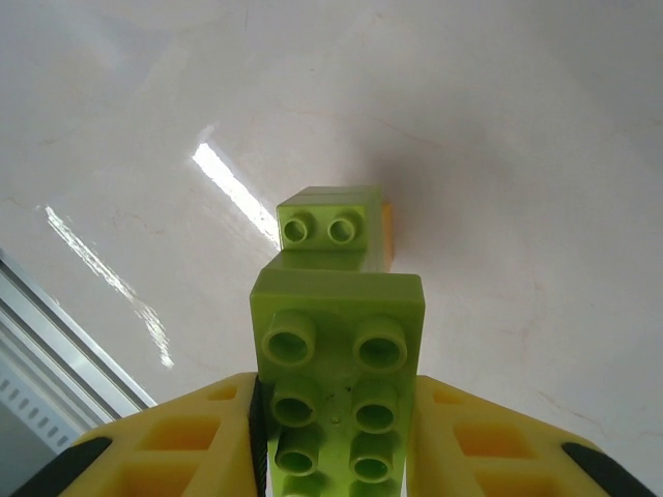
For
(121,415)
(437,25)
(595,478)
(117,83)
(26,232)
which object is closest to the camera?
(595,478)

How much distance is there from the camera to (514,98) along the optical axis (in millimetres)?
179

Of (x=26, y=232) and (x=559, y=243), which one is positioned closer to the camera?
(x=559, y=243)

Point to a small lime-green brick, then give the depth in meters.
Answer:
[329, 220], 0.134 meters

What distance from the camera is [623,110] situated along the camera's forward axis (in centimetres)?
17.0

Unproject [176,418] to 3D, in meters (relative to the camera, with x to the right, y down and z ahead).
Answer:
(-0.027, 0.030, 0.071)

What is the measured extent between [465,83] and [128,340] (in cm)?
26.5

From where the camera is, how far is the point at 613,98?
170 mm

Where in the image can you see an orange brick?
(386, 233)

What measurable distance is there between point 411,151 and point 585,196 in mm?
81

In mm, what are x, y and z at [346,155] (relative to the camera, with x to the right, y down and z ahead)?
(9, -47, 205)

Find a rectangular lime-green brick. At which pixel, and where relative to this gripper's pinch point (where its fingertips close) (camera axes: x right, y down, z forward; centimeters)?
(337, 331), offset (0.0, -1.8, -1.7)

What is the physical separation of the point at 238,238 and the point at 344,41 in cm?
11.8

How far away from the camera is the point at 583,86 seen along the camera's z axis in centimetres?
17.1

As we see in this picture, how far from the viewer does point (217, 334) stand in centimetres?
26.2

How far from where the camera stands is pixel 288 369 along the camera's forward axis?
0.081 m

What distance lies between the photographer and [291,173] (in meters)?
0.215

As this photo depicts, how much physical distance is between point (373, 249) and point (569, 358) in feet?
0.452

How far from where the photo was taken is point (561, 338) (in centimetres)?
20.7
